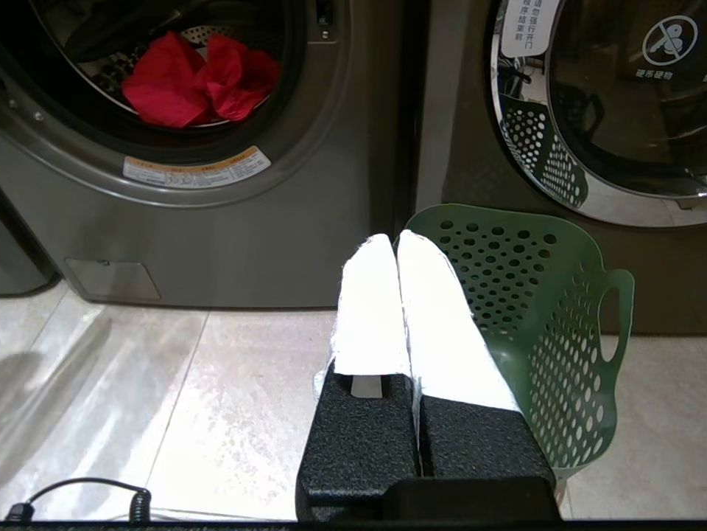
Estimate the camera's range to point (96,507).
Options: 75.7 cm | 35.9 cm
75.7 cm
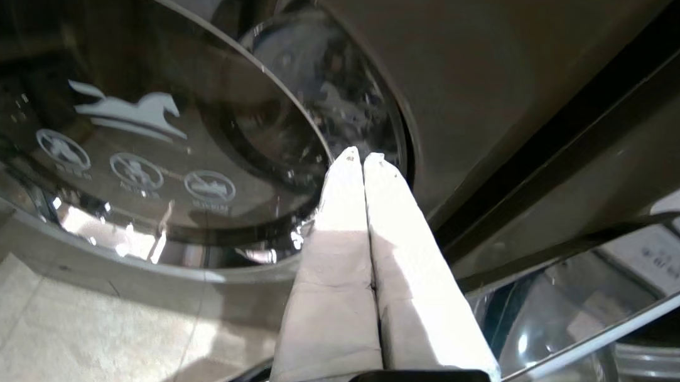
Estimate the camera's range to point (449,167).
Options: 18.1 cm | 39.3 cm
39.3 cm
